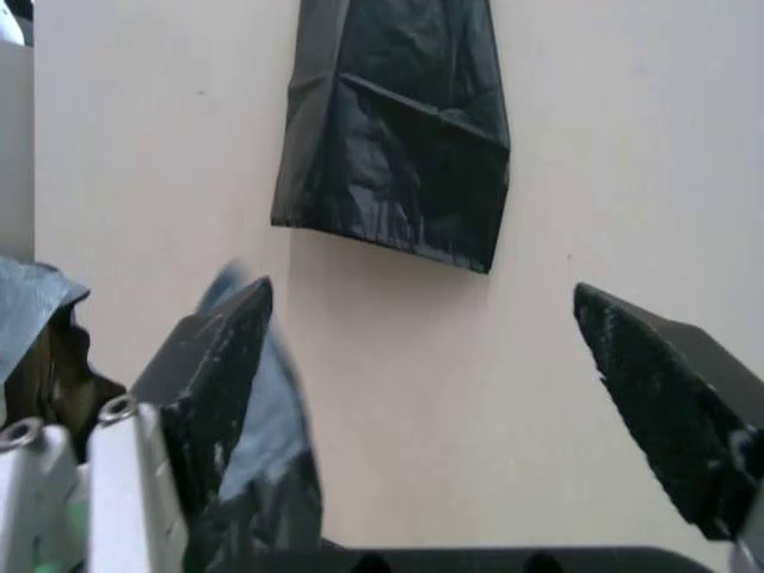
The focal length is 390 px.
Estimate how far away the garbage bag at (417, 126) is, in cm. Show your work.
Physical span ~ 24.7 cm
Edges: (287, 108), (508, 140)
Span in pixels = sqrt((508 - 287)**2 + (140 - 108)**2) = 223 px
Distance from the camera = focal length * physical span / span in pixels = 390 * 24.7 / 223 = 43.2 cm
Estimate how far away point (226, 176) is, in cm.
52.8
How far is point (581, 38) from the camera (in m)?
0.412
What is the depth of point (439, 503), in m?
0.513
